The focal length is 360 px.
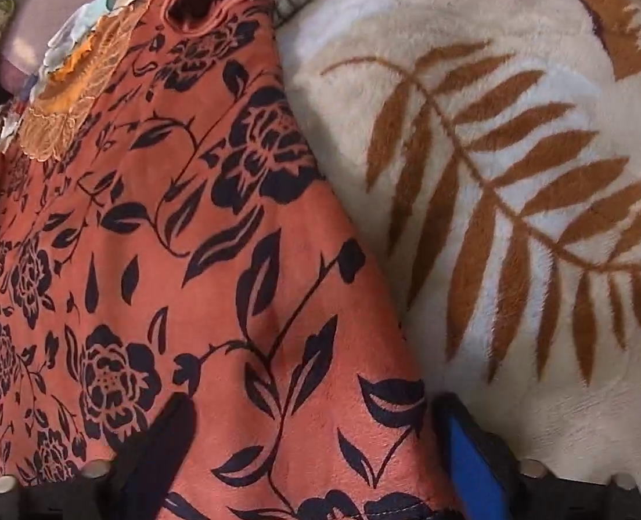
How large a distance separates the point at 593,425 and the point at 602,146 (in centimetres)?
8.5

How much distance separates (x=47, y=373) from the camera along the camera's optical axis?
6.28 inches

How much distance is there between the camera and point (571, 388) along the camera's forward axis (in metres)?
0.08

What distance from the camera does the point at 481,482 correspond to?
0.07 meters

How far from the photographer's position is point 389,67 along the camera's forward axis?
0.400 feet

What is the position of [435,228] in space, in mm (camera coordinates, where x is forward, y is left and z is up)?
(103, -34, 10)

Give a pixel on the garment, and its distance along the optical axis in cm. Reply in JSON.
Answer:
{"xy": [188, 266], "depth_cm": 12.5}

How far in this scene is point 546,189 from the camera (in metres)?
0.09

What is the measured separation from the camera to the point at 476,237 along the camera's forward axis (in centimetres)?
9.7

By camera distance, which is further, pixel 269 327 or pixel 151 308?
pixel 151 308

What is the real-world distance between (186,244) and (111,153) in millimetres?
106

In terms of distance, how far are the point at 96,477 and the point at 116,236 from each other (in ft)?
0.38

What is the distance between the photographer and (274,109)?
0.13 metres

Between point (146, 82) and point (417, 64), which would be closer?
point (417, 64)

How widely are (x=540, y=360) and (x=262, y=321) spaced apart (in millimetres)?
83

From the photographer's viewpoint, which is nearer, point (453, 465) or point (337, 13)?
point (453, 465)

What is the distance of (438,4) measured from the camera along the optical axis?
0.12m

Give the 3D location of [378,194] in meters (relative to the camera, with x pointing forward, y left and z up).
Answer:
(0.113, -0.019, 0.021)
